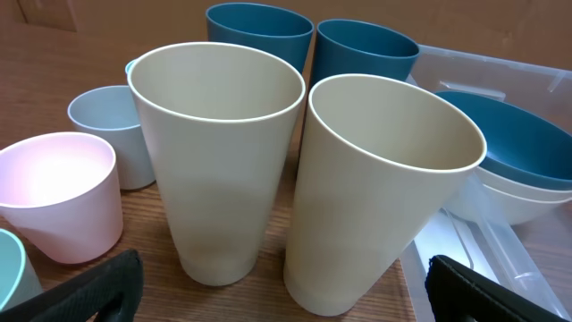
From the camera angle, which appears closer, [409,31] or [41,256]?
[41,256]

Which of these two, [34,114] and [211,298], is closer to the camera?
[211,298]

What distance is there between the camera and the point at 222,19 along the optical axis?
0.831 ft

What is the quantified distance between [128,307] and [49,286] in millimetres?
189

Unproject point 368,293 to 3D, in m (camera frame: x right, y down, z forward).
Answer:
(0.069, 0.113, 0.248)

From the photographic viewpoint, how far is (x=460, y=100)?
1.215 ft

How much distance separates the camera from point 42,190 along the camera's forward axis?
0.223 metres

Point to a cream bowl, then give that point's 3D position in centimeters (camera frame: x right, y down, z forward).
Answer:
[518, 199], at (21.1, 3.4, 26.2)

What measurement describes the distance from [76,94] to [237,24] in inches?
11.34

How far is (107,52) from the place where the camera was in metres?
0.517

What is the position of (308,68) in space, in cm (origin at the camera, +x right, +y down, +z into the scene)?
(4.2, -18.9, 58.6)

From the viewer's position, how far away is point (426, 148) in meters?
0.181

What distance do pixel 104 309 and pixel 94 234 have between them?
16.0cm

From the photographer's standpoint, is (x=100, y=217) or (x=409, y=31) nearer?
(x=100, y=217)

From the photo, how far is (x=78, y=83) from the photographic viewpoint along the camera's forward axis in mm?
427

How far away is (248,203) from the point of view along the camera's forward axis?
0.535 feet

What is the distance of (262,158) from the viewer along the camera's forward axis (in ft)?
0.464

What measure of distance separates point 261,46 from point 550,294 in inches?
8.20
